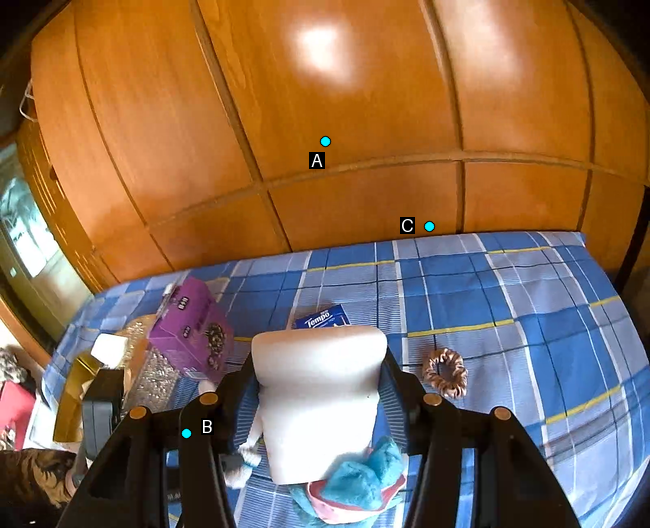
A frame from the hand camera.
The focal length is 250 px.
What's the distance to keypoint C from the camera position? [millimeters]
approximately 477 millimetres
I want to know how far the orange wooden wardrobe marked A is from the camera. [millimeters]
approximately 397 millimetres
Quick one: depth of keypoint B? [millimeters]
approximately 56 millimetres
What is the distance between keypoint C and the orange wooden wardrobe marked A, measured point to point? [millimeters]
approximately 270 millimetres
